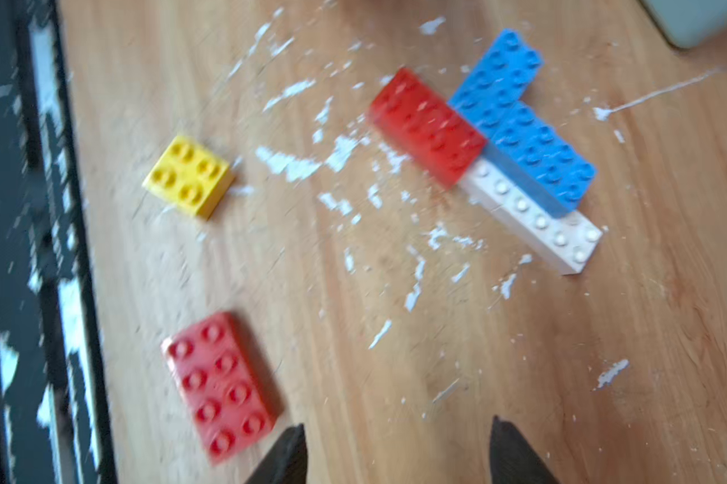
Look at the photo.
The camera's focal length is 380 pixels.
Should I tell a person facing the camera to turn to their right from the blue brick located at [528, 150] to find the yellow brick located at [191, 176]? Yes.
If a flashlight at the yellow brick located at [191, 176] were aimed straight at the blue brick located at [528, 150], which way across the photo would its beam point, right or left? Right.
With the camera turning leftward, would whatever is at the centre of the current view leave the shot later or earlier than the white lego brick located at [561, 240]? Later.
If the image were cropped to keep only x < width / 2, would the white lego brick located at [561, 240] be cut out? Yes.
